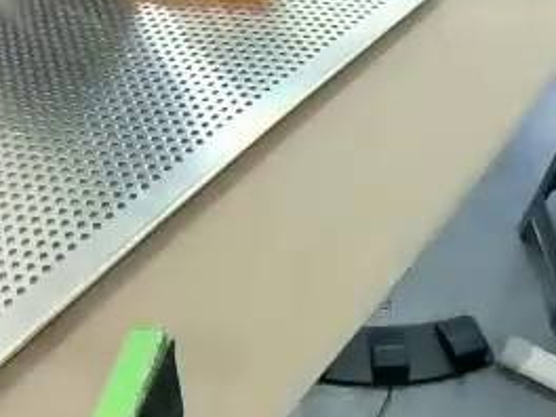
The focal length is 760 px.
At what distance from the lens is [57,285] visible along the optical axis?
0.34 metres

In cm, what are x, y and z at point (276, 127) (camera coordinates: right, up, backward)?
(-0.1, 4.3, -40.8)

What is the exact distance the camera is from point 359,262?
348mm

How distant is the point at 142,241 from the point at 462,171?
166 millimetres

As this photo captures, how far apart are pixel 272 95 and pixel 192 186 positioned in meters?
0.09

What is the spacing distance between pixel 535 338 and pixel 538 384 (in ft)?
0.34

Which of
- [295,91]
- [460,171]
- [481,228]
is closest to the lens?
[460,171]

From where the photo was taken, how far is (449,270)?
144.9cm

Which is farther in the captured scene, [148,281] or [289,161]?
[289,161]

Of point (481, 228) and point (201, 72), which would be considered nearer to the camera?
point (201, 72)

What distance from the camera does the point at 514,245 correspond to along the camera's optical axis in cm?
148.0

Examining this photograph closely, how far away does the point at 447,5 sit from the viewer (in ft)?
1.62

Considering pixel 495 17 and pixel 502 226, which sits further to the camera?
pixel 502 226

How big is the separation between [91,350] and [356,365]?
1000 millimetres

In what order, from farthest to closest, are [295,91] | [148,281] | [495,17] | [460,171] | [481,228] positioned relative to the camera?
[481,228] → [495,17] → [295,91] → [460,171] → [148,281]

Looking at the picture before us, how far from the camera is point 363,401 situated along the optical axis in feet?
4.08

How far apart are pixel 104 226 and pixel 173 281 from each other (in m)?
0.05

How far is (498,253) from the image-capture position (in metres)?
1.47

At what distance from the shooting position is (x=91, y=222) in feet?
1.19

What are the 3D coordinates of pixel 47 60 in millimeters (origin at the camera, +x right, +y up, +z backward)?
(-144, 88, -452)

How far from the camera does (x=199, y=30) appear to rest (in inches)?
18.52

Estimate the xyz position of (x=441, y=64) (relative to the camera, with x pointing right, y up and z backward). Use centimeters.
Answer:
(9.8, 8.7, -44.9)

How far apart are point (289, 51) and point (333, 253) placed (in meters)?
0.16
